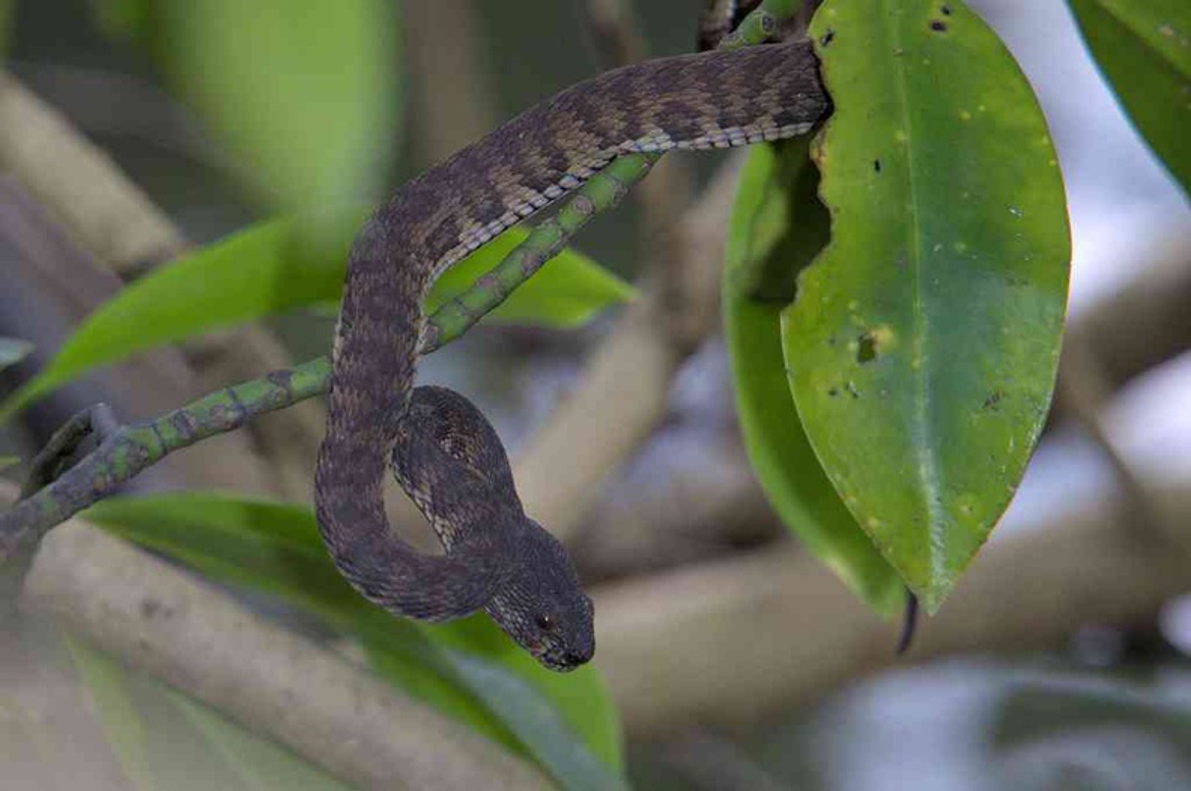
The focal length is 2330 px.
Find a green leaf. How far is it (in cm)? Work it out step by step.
Position in the image: (760, 364)
Endpoints: (751, 152), (868, 603)
Apparent span = √((868 − 751)² + (603 − 152)²) = 466 px
Actual span ≈ 10.0 cm
Distance = focal length × actual span / apparent span = 2330 × 10.0 / 466 = 50.0 cm
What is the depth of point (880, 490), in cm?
40.3
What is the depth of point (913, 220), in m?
0.42
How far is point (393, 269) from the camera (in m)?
0.44
